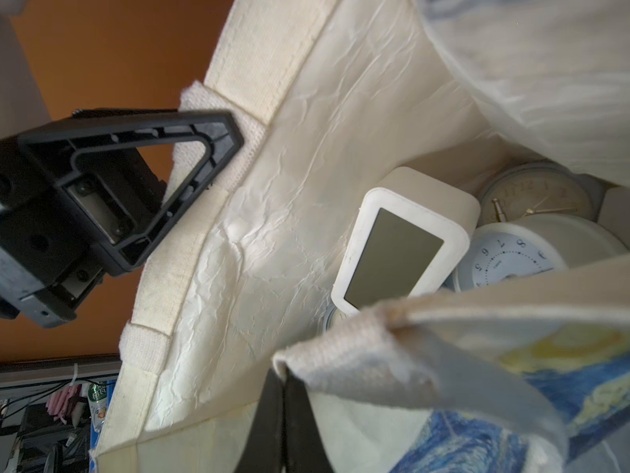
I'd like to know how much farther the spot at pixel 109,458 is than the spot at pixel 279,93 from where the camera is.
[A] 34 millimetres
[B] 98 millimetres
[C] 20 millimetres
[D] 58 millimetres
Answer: D
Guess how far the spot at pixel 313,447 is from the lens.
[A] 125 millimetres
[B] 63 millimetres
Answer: B
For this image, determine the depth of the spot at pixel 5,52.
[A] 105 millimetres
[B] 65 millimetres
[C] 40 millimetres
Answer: A
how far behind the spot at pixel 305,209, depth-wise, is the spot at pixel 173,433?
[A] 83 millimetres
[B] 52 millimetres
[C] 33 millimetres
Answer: C
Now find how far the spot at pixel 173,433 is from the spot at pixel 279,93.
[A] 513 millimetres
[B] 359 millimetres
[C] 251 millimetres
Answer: C
